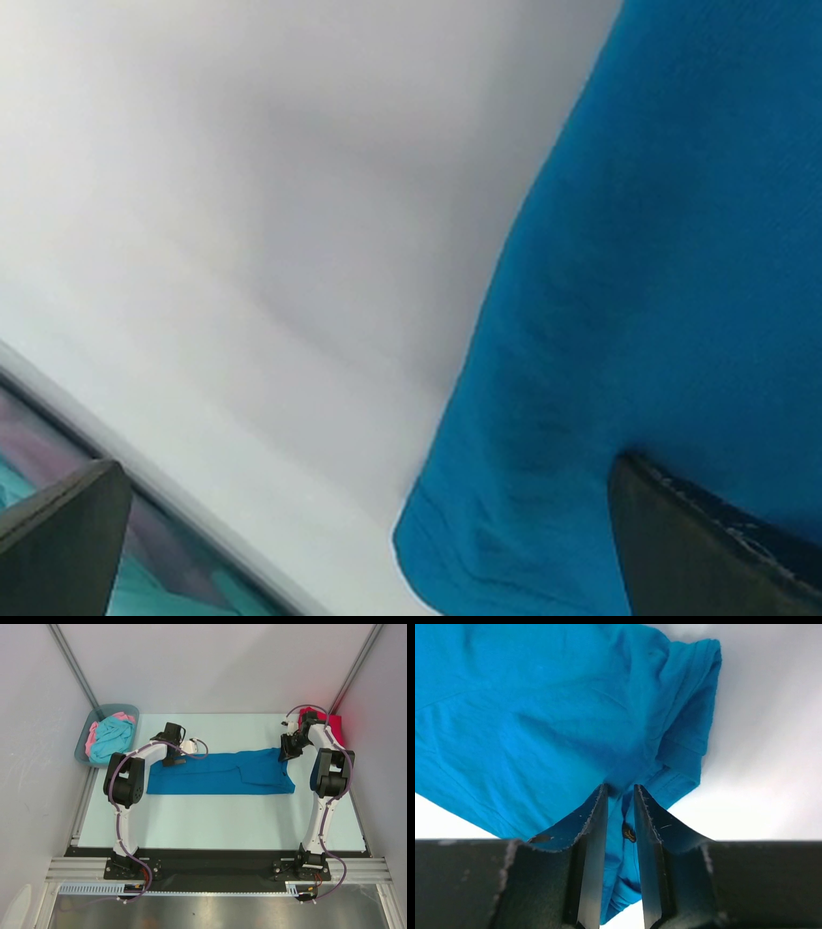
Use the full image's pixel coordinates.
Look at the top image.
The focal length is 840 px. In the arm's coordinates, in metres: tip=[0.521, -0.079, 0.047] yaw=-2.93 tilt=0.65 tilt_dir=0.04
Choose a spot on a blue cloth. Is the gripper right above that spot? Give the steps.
Blue cloth: at (799, 175)
Going straight down, the gripper lands at: (444, 391)
Error right in the image ≈ 0.046 m
Error up in the image ≈ 0.066 m
Image right, in the arm's axes = (cos(yaw), sin(yaw)) = (cos(-2.93), sin(-2.93)) = (-0.978, -0.210)
Image up, in the arm's axes = (-sin(yaw), cos(yaw)) = (0.210, -0.978)
Move = error right × image right + error up × image up = 0.046 × (-0.978, -0.210) + 0.066 × (0.210, -0.978) = (-0.031, -0.074) m
Goal = tip + move = (0.521, -0.079) + (-0.031, -0.074) = (0.490, -0.153) m
Length of the move = √((-0.031)² + (-0.074)²) = 0.080 m
Lined up (within 0.02 m)? 0.080 ≥ 0.02, so no
